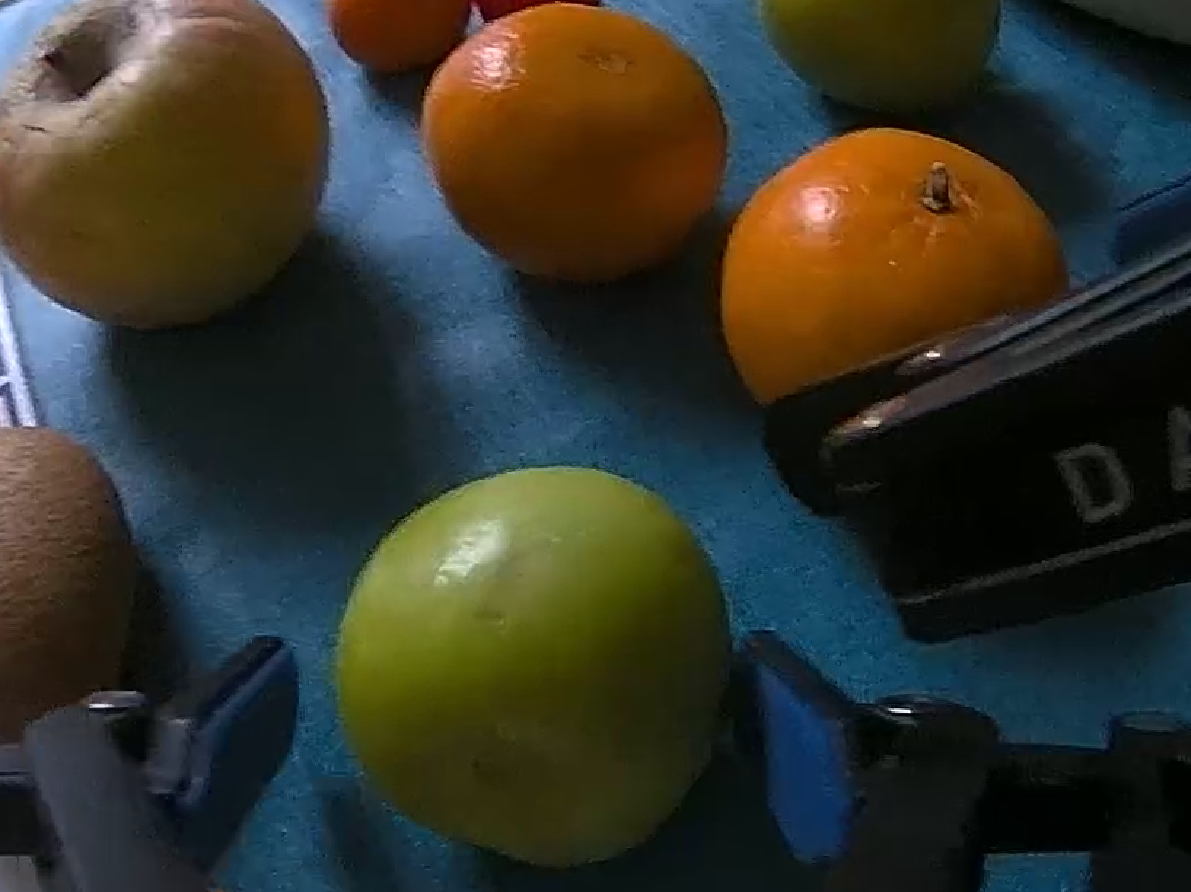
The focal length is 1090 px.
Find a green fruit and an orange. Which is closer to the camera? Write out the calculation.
Green fruit: at (535, 634), depth ≈ 12.0 cm
Orange: at (576, 140), depth ≈ 18.6 cm
Comparison: 12.0 < 18.6
Answer: green fruit
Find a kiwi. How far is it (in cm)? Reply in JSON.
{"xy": [34, 640], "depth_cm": 14.7}
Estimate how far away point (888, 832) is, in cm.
7.8
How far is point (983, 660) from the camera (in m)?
0.16
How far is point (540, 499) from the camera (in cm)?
13.0
